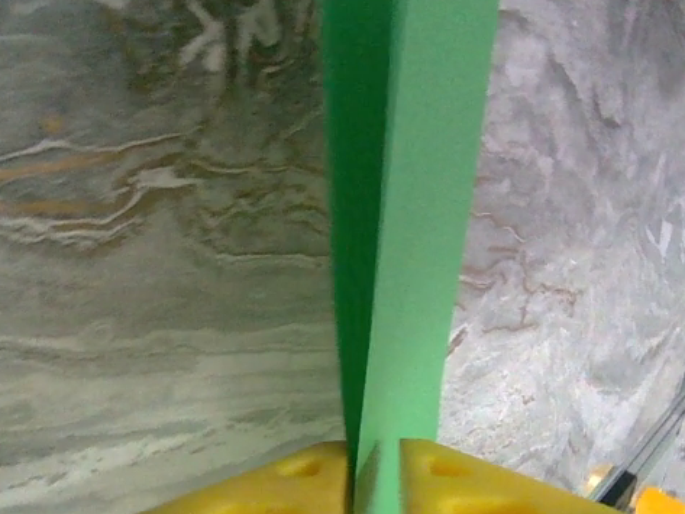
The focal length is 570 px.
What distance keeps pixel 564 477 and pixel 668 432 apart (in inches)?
13.31

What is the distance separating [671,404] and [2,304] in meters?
0.613

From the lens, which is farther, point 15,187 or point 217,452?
point 217,452

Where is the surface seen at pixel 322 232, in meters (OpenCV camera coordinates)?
(-0.004, -0.005, 0.125)

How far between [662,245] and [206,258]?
33.0 centimetres

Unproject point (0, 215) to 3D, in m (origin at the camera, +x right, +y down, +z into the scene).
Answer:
(-0.047, -0.006, 0.079)

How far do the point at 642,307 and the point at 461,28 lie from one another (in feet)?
0.936

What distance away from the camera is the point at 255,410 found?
12.7cm

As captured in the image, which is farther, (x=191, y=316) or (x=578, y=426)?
(x=578, y=426)

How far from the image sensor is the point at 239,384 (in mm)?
121

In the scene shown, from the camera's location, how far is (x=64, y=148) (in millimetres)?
83

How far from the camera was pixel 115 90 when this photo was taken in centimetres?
8.5

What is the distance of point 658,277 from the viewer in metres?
0.359

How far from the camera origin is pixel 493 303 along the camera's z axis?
0.197 metres

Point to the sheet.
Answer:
(414, 200)

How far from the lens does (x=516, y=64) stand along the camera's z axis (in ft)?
0.536

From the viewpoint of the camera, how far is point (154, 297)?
0.100m

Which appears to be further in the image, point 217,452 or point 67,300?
point 217,452
